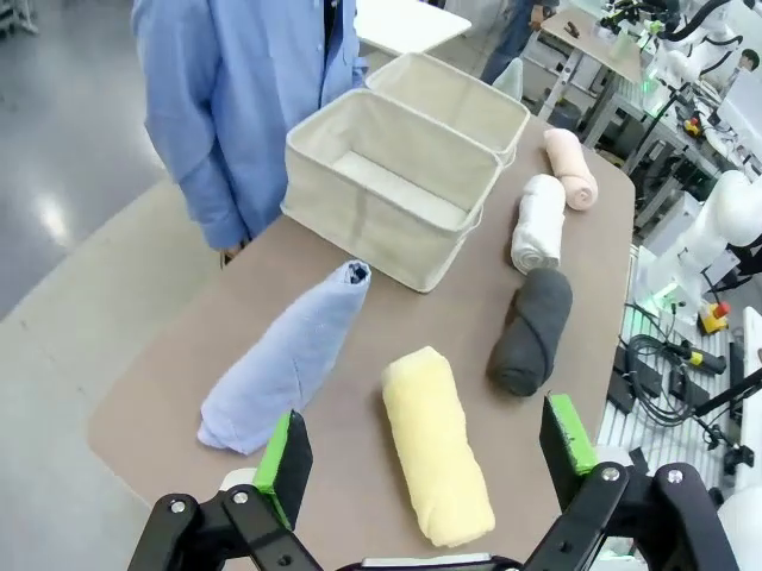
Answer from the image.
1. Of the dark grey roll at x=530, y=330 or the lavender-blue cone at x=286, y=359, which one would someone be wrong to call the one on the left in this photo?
the dark grey roll
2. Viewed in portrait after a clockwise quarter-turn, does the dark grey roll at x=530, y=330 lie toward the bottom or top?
bottom
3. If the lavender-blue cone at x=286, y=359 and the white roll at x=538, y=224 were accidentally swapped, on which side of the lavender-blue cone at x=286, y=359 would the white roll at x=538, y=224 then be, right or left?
left
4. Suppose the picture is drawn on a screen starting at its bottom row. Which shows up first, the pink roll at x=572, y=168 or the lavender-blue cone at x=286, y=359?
the lavender-blue cone
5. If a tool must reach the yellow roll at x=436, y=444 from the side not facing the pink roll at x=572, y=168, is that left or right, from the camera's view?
left
